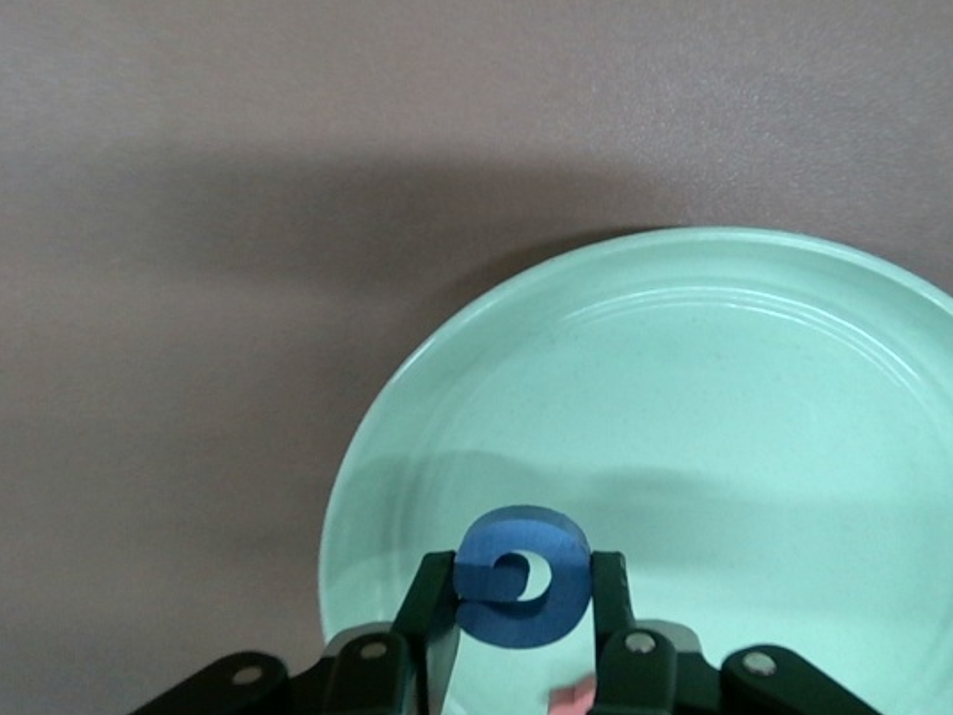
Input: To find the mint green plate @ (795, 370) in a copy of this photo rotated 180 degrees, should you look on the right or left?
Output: left
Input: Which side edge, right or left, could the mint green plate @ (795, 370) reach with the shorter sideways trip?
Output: right
